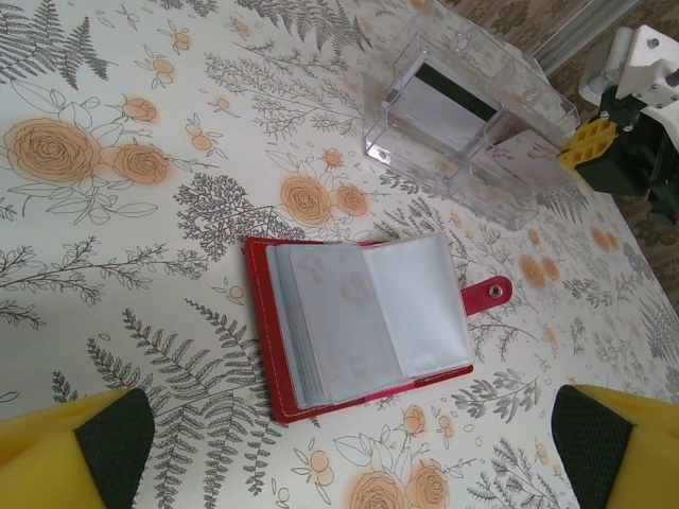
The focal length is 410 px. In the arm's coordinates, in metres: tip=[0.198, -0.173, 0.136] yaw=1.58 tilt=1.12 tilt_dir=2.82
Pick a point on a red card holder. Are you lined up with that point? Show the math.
Red card holder: pixel (480, 297)
Spot straight below the gripper: (193, 459)
Offset right in the image: about 0.188 m
Offset up in the image: about 0.119 m
Image right, in the arm's axes = (cos(yaw), sin(yaw)) = (cos(1.58), sin(1.58)) = (-0.009, 1.000)
Image up, in the arm's axes = (-sin(yaw), cos(yaw)) = (-1.000, -0.009)
Move = offset right * image right + offset up * image up = 0.188 * (-0.009, 1.000) + 0.119 * (-1.000, -0.009) = (-0.121, 0.187) m
Target = tip + move = (0.198, -0.173) + (-0.121, 0.187) = (0.077, 0.014) m
Distance to move = sqrt((-0.121)^2 + 0.187^2) = 0.223 m
Lined up (within 0.02 m)? 0.223 >= 0.02, so no
